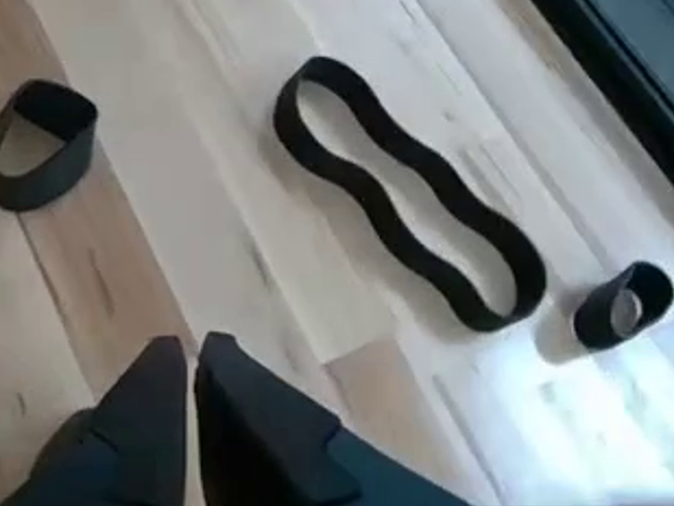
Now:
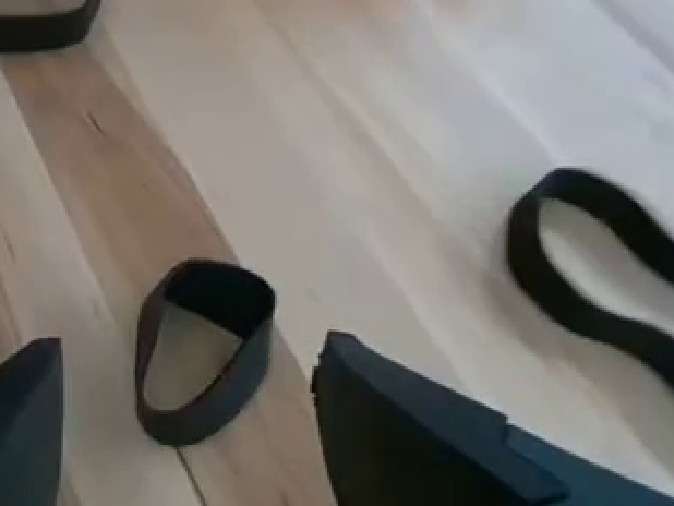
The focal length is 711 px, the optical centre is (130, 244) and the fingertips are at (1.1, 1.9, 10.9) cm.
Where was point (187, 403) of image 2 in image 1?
[22, 173]
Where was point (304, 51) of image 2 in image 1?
out of view
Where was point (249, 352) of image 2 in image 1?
[74, 148]
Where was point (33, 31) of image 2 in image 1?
out of view
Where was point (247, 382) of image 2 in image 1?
[71, 174]
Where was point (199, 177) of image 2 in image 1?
[50, 27]
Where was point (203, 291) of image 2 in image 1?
[40, 104]
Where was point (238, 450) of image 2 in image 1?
[63, 223]
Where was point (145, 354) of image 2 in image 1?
out of view
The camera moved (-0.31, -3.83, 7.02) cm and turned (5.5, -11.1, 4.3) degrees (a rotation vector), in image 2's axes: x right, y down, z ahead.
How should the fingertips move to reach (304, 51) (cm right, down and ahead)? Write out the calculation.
Match in image 1: out of view, so can't triangulate
Depth ≈ 27.4 cm
Right of the camera = (x − centre x) × depth / focal length = (304 − 130) × 27.4 / 711 = 6.7 cm
Down from the camera = (y − centre y) × depth / focal length = (51 − 244) × 27.4 / 711 = -7.4 cm
From the fingertips = (right, down, depth) − fingertips = (6.7, -7.4, 27.4) − (1.1, 1.9, 10.9) = (5.6, -9.3, 16.5) cm
If I closed now, would that point be between the fingertips? no
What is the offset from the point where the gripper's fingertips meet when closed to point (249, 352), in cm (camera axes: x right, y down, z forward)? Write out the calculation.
Match in image 1: (74, 148)
Lens distortion: small
Corrected for the turn = (74, 148) rotated by (-5.5, 11.1, -4.3) degrees = (208, 216)
Parallax in y = 216 − 352 = -136 px
Pixels from centre = 216 − 244 = -28 px
Depth = (focal length × move down − pixels from centre × move ahead) / parallax = (711 × (-3.83) − (-28) × 7.02) / (-136) = (-2723.13 − (-196.56)) / (-136) = -2526.57 / (-136) = 18.6 cm
Right of the camera = (x − centre x) × depth / focal length = (249 − 130) × 18.6 / 711 = 3.1 cm
Down from the camera = (y − centre y) × depth / focal length = (352 − 244) × 18.6 / 711 = 2.8 cm
From the fingertips = (right, down, depth) − fingertips = (3.1, 2.8, 18.6) − (1.1, 1.9, 10.9) = (2.0, 0.9, 7.7) cm
If I closed now, would that point be between the fingertips? no
